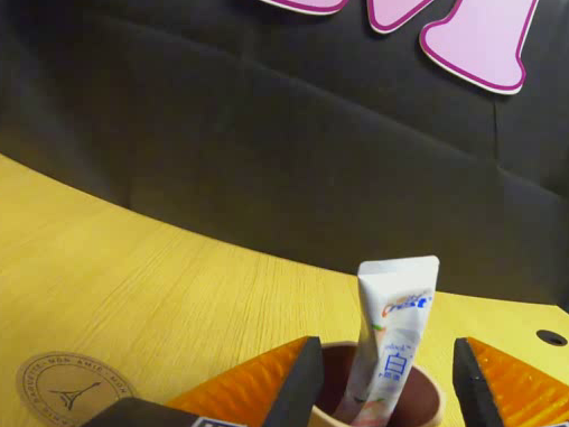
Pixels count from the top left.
**How far from the camera would you say the pale wooden tabletop located at (129,288) is?
a. 171 millimetres
b. 333 millimetres**
b. 333 millimetres

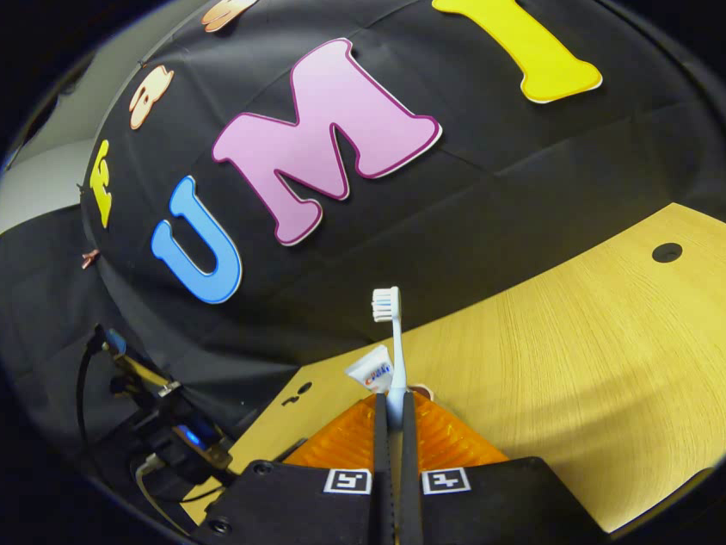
**How far from the camera would you say point (289,274) is?
a. 307 millimetres
b. 166 millimetres
c. 1052 millimetres
d. 568 millimetres**
d. 568 millimetres

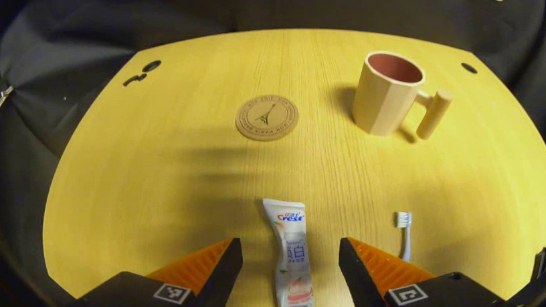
**How far from the camera would you say the wooden desktop located at (146,183) is?
a. 261 millimetres
b. 133 millimetres**
a. 261 millimetres

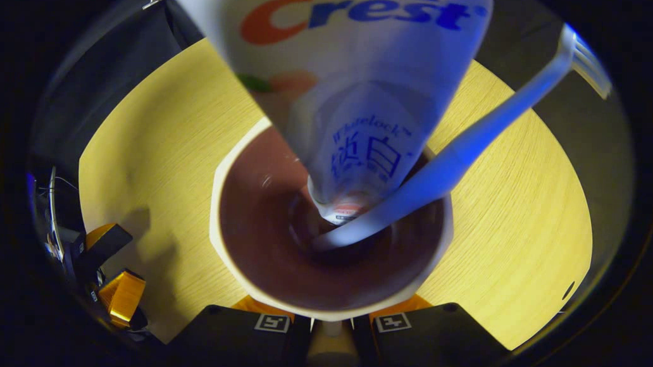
**How far from the camera would you say point (227,305) is?
a. 320 millimetres
b. 667 millimetres
c. 153 millimetres**
c. 153 millimetres

